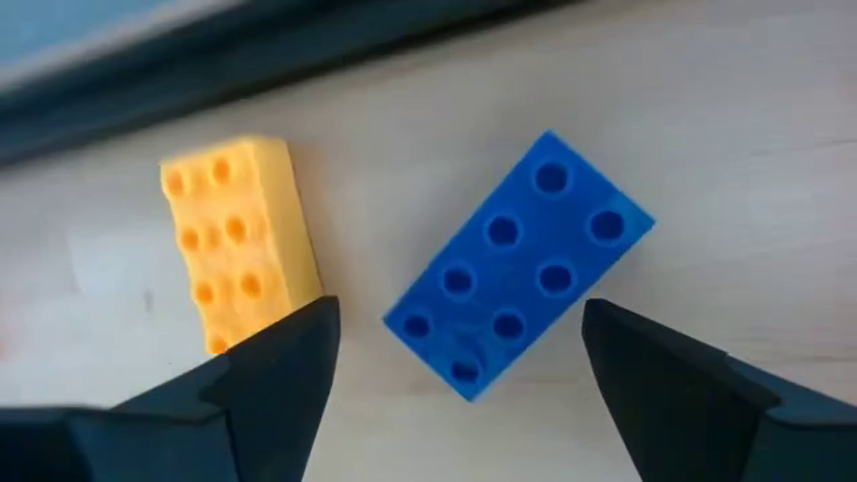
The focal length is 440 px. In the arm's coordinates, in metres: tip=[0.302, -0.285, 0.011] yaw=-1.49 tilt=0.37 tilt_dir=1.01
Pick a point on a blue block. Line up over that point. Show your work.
Blue block: at (520, 263)
Where the gripper would land: (469, 311)
Offset right in the image ≈ 0.012 m
Offset up in the image ≈ 0.013 m
Image right, in the arm's axes = (cos(yaw), sin(yaw)) = (cos(-1.49), sin(-1.49)) = (0.081, -0.997)
Image up, in the arm's axes = (-sin(yaw), cos(yaw)) = (0.997, 0.081)
Move = offset right * image right + offset up * image up = 0.012 * (0.081, -0.997) + 0.013 * (0.997, 0.081) = (0.014, -0.011) m
Target = tip + move = (0.302, -0.285) + (0.014, -0.011) = (0.316, -0.296) m
Distance to move = sqrt(0.014^2 + (-0.011)^2) = 0.018 m
Lined up already (within 0.02 m)? 0.018 < 0.02, so yes
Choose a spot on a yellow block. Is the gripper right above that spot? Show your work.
Yellow block: at (240, 241)
Where the gripper would land: (469, 311)
Offset right in the image ≈ -0.068 m
Offset up in the image ≈ 0.015 m
Image right, in the arm's axes = (cos(yaw), sin(yaw)) = (cos(-1.49), sin(-1.49)) = (0.081, -0.997)
Image up, in the arm's axes = (-sin(yaw), cos(yaw)) = (0.997, 0.081)
Move = offset right * image right + offset up * image up = -0.068 * (0.081, -0.997) + 0.015 * (0.997, 0.081) = (0.009, 0.069) m
Target = tip + move = (0.302, -0.285) + (0.009, 0.069) = (0.311, -0.216) m
Distance to move = sqrt(0.009^2 + 0.069^2) = 0.070 m
Lined up (within 0.02 m)? 0.070 >= 0.02, so no
